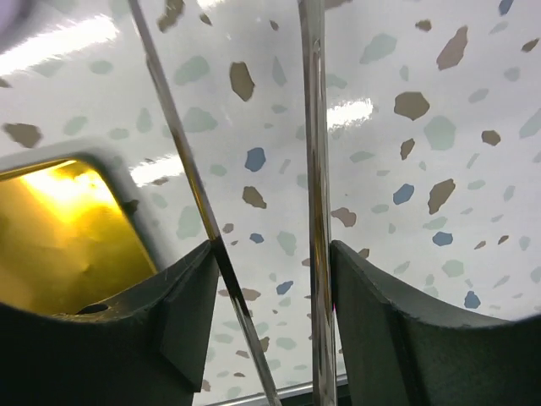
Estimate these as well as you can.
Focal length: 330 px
I want to know how far the spot at pixel x=182, y=359 is from the camera.
=> 0.088 m.
What distance is the spot at pixel x=503, y=41 from the camera at?
=> 0.179 m.
How far would I have to move to get from the spot at pixel x=503, y=41 to the spot at pixel x=121, y=108 in a straight line?
=> 0.213 m.
Work out how far the spot at pixel x=121, y=108 is from the camera's viewpoint.
=> 0.185 m.
